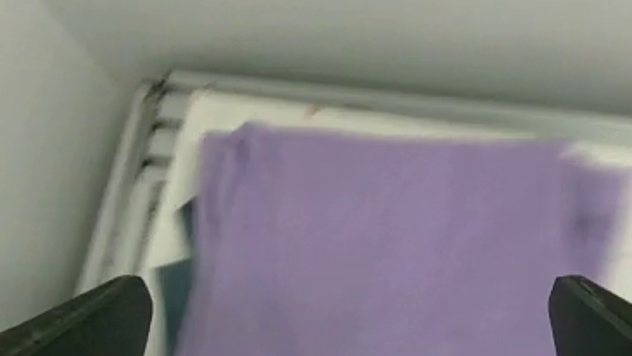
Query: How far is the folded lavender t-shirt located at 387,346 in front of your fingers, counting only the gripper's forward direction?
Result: 98mm
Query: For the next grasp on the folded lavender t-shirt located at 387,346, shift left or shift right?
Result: right
